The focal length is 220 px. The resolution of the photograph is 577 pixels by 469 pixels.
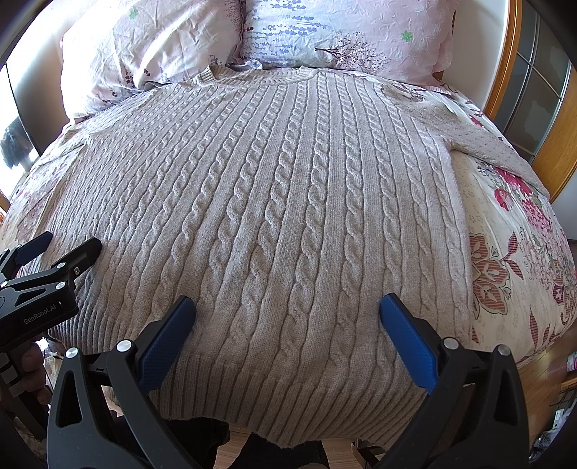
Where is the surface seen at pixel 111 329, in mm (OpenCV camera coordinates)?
(-102, 56, 90)

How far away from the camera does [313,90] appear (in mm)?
229

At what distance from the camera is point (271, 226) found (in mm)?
126

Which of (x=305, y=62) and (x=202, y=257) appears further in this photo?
(x=305, y=62)

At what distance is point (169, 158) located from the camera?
0.162m

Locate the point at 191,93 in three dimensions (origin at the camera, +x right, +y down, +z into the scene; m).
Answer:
(-0.136, -0.198, 0.246)

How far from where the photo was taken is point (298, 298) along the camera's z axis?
105mm

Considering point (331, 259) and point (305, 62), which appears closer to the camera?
point (331, 259)

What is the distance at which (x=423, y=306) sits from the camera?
0.327 ft

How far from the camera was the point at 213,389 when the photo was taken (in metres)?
0.082

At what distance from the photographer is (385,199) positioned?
137 millimetres

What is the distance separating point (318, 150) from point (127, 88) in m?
0.435

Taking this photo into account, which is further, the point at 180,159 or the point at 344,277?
the point at 180,159

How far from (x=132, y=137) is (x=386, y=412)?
1.064 ft

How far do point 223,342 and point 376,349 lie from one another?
7.3cm

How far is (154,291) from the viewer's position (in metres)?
0.104

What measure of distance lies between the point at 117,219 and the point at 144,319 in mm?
83

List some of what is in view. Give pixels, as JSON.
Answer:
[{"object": "wooden-framed glass door", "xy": [534, 108]}]
